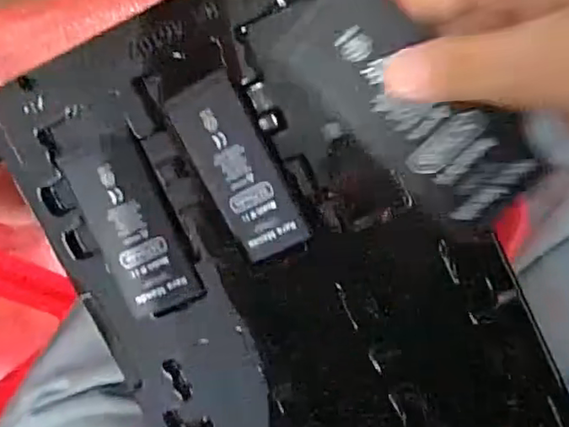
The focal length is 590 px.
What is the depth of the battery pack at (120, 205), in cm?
33.1
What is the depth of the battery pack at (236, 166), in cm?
32.1
